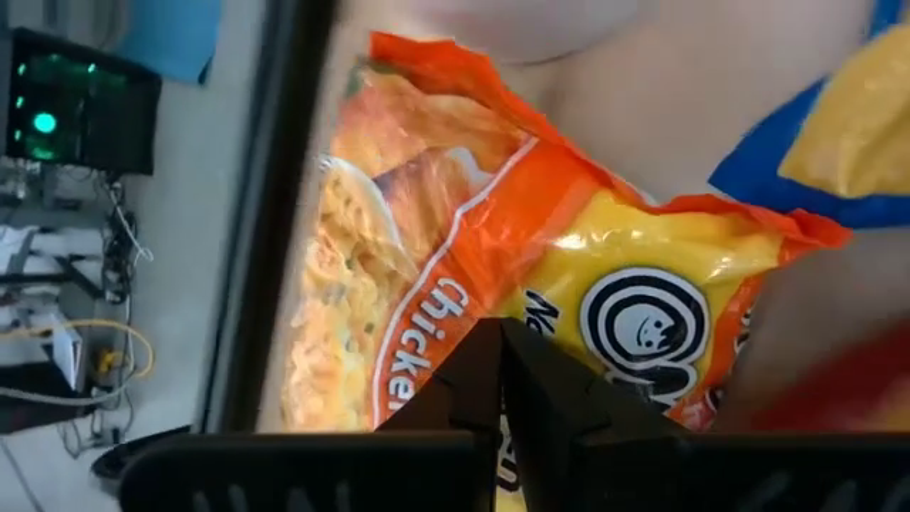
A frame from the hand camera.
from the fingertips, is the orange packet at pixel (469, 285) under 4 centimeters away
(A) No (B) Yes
B
